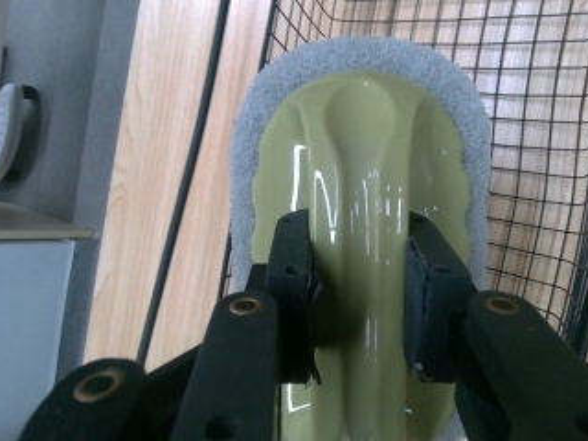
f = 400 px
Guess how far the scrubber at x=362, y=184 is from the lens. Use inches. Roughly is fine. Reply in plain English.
Along the camera's viewing axis, the scrubber at x=362, y=184 is 3 in out.

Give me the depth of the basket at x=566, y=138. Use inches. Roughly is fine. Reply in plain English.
In this image, the depth of the basket at x=566, y=138 is roughly 7 in.

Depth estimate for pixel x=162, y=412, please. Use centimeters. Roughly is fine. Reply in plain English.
The range from the camera to pixel x=162, y=412 is 6 cm.

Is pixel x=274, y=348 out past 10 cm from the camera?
No

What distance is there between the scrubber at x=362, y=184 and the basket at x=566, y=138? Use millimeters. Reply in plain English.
The estimated distance from the basket at x=566, y=138 to the scrubber at x=362, y=184 is 159 mm.

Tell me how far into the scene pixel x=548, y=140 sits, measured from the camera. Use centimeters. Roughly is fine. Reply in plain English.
The estimated depth of pixel x=548, y=140 from the camera is 19 cm.

